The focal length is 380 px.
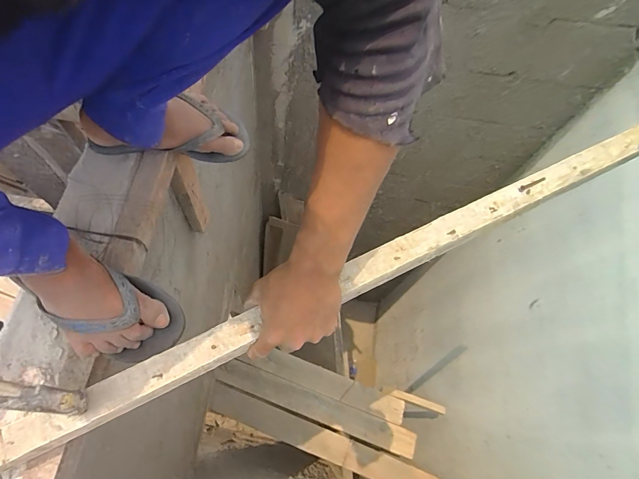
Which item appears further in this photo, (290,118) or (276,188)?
(276,188)

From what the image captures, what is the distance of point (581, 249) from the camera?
1165mm

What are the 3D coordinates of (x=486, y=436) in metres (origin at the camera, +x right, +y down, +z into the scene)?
(0.601, 0.722, 1.438)

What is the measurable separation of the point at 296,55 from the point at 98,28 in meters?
1.006

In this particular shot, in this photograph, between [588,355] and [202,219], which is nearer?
[202,219]

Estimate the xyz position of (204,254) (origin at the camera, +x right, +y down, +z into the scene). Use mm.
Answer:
(-336, 42, 1052)

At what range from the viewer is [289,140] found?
5.334ft

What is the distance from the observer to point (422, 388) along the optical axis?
2120 mm

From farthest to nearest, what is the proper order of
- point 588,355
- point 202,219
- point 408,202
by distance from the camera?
1. point 408,202
2. point 588,355
3. point 202,219

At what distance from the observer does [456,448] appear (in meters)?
1.589

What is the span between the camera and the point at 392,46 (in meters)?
0.286

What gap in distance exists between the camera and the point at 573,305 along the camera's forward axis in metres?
1.165

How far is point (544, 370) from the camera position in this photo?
4.048ft

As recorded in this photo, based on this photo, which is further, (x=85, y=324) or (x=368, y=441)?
(x=368, y=441)

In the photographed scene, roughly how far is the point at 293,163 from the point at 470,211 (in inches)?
52.33

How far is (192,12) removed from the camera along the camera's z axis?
339 mm

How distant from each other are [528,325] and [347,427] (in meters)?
0.787

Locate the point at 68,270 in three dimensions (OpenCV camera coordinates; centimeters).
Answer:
(-29.2, 3.5, 40.6)

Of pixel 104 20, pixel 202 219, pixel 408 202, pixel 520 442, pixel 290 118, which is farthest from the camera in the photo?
pixel 408 202

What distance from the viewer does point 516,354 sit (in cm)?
139.7

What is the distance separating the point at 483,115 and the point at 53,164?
7.065 feet

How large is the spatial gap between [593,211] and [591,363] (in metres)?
0.407

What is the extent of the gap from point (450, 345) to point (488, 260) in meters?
0.481
